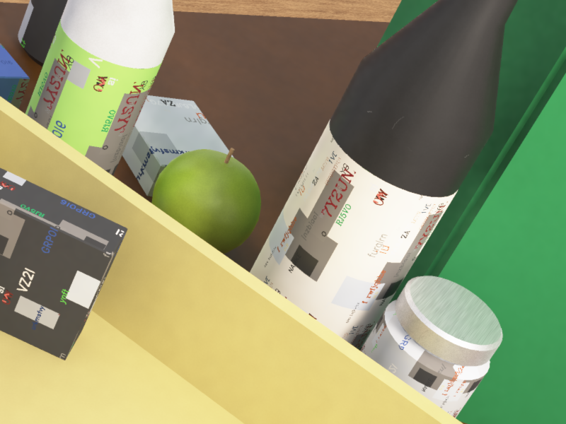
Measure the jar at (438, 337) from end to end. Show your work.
True size ≈ 6.1 cm
Edge pixels: (390, 303), (487, 372)
Size in pixels = √((487 - 390)² + (372 - 303)²) = 119 px
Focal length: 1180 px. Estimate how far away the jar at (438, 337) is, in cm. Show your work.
Distance from the camera = focal length × true size / size in pixels = 1180 × 6.1 / 119 = 60.5 cm
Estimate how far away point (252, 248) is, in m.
0.775
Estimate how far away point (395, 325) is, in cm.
60.5
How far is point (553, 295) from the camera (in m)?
0.667
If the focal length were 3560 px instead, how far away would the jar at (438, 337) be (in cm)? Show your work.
Distance from the camera = focal length × true size / size in pixels = 3560 × 6.1 / 119 = 182.5 cm
